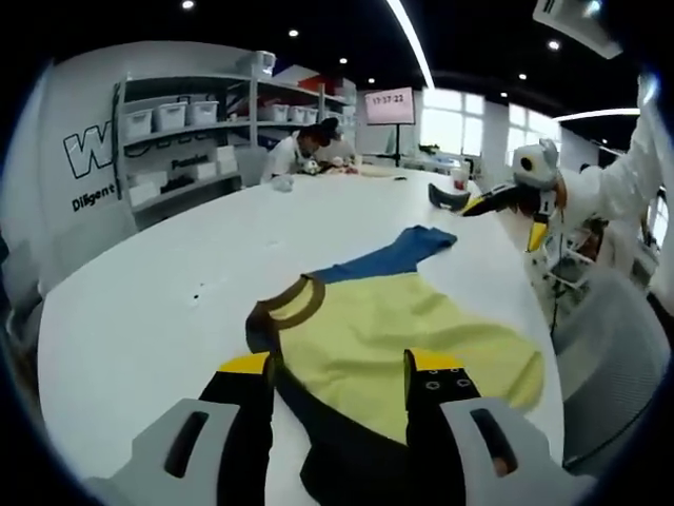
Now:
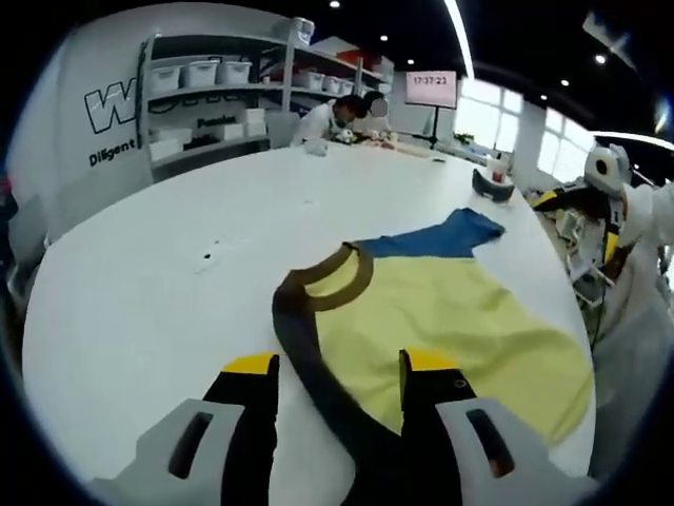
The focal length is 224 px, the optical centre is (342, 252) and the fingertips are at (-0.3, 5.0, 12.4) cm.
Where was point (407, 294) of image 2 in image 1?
[352, 309]
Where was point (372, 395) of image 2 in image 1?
[324, 390]
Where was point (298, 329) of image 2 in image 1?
[266, 344]
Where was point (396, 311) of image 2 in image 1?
[343, 323]
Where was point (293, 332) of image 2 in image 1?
[262, 347]
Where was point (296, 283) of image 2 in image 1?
[262, 310]
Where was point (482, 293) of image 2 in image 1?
[418, 301]
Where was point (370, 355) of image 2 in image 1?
[323, 359]
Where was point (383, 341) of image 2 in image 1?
[333, 347]
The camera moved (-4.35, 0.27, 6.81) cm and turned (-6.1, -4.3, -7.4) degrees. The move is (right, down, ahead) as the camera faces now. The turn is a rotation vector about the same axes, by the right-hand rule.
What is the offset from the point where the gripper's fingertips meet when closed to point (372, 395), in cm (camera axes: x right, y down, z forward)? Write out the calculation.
In image 1: (324, 390)
Lens distortion: too large to triangulate
Depth ≈ 14.1 cm
Right of the camera ≈ 2.3 cm
Down from the camera ≈ 10.7 cm
From the fingertips = (right, down, depth) − fingertips = (2.3, 10.7, 14.1) − (-0.3, 5.0, 12.4) = (2.6, 5.7, 1.7) cm
Would closing now pinch that exact spot? no
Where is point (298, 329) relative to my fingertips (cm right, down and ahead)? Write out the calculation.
In image 1: (266, 344)
Lens distortion: too large to triangulate
Depth ≈ 17.1 cm
Right of the camera ≈ -3.5 cm
Down from the camera ≈ 6.2 cm
From the fingertips = (right, down, depth) − fingertips = (-3.5, 6.2, 17.1) − (-0.3, 5.0, 12.4) = (-3.2, 1.2, 4.7) cm
Would closing now pinch that exact spot? no
